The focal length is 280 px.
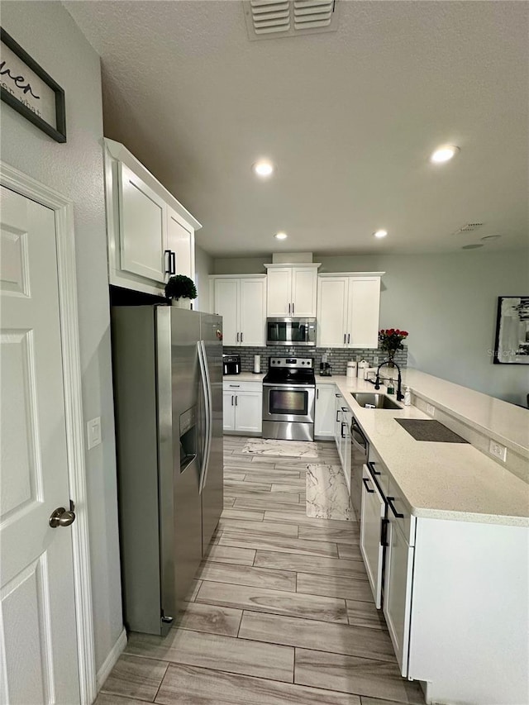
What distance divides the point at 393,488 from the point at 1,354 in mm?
1657

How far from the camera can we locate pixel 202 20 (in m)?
1.08

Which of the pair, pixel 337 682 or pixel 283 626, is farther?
pixel 283 626

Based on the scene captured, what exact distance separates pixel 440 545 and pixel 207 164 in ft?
8.34

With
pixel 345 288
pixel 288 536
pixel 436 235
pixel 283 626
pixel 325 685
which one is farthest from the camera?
pixel 345 288

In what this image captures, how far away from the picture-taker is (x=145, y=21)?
1.10 m

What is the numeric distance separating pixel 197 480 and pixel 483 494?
4.77ft

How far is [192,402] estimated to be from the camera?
5.26 feet

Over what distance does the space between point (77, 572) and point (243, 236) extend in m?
3.49

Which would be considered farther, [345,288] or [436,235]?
[345,288]

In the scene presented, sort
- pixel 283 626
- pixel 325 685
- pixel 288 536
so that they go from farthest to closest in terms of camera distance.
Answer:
pixel 288 536
pixel 283 626
pixel 325 685

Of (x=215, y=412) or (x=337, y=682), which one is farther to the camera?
(x=215, y=412)

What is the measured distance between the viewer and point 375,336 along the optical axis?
4191 mm

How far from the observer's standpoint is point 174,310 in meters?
1.36

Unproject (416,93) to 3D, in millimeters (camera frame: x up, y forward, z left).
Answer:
(1291, 1409, -757)

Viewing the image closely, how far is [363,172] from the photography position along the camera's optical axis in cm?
212

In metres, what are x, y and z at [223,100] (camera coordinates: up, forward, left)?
(1.30, 1.46, 0.21)

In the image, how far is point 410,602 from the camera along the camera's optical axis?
1.15 metres

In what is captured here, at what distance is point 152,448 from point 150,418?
0.48 feet

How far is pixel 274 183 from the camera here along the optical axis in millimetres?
2279

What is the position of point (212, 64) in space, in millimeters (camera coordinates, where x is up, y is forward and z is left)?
(1289, 1262, 231)

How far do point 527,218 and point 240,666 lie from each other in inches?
171

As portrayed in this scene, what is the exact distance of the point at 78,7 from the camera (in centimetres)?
105
